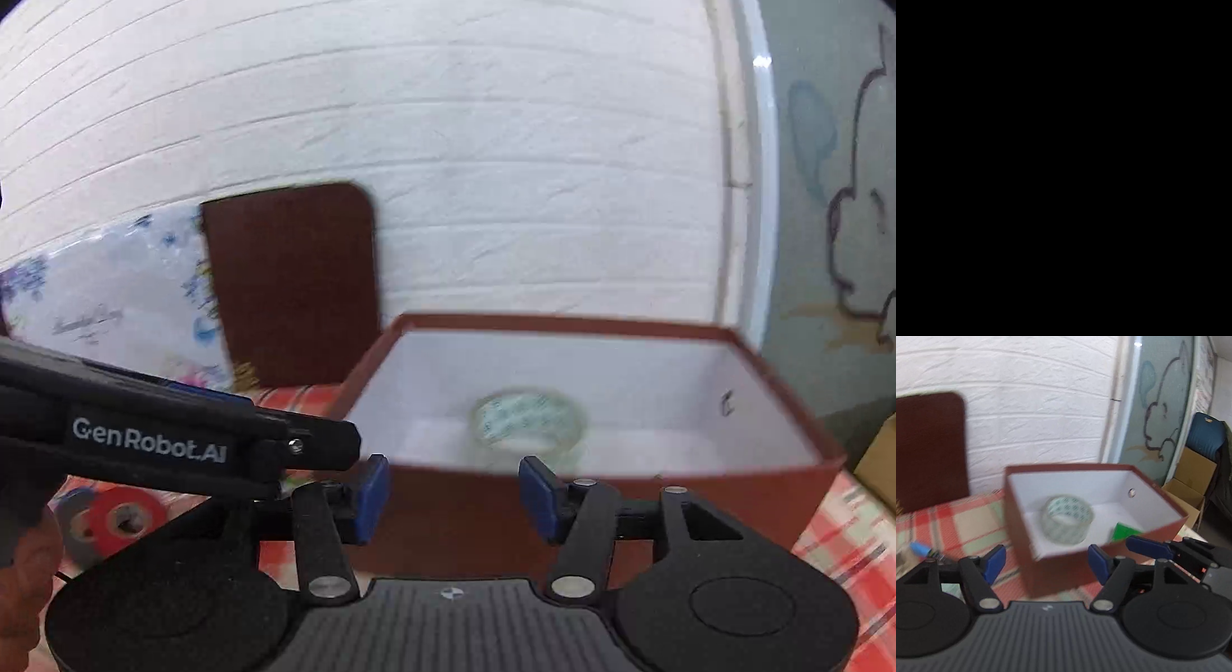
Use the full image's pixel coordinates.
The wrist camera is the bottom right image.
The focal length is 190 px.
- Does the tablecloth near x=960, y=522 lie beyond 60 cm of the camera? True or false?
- false
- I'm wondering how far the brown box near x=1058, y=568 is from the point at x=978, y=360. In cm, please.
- 39.9 cm
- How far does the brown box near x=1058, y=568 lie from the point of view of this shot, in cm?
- 19.0 cm
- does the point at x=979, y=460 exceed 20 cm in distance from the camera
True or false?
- true
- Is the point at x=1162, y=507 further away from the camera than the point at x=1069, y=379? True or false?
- false
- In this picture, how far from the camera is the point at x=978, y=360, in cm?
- 27.7 cm
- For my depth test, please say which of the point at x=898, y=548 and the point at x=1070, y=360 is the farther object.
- the point at x=1070, y=360
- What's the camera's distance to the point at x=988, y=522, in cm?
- 33.0 cm
